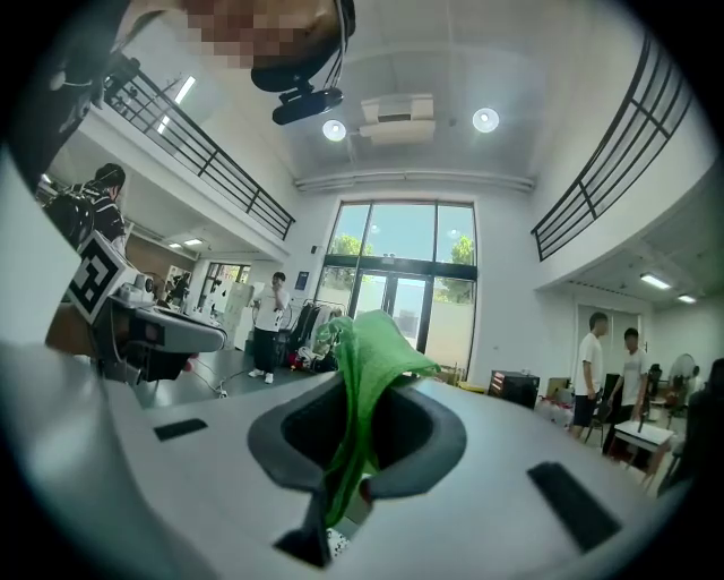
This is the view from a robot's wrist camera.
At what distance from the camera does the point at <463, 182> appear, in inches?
132.3 in.

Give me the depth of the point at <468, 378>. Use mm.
2525 mm.

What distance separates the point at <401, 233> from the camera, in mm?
3824 mm.

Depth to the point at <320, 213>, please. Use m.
4.241 m.

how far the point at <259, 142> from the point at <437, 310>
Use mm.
5482 mm.

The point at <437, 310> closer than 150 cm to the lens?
No.

